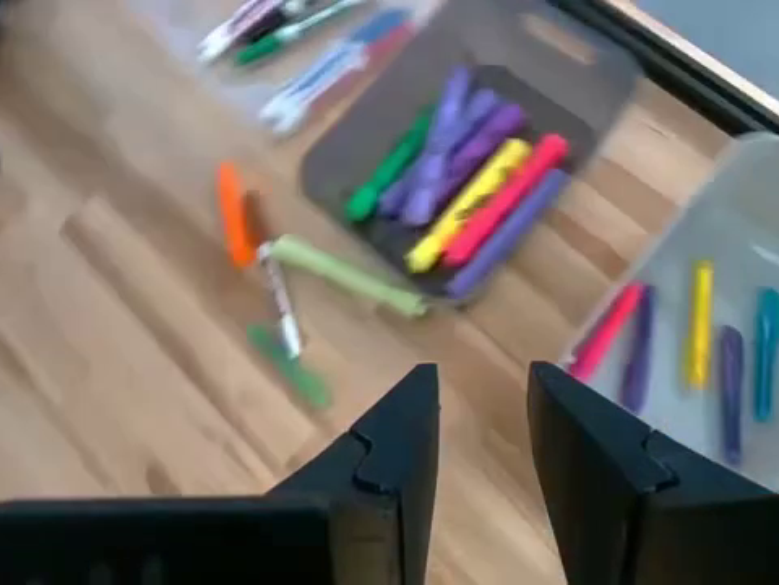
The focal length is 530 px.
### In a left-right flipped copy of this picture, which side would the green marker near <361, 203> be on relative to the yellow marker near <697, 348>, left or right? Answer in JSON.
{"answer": "right"}

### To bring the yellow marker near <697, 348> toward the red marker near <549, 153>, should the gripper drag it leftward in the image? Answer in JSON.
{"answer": "yes"}

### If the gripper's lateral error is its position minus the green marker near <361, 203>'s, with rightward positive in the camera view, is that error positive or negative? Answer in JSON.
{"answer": "positive"}

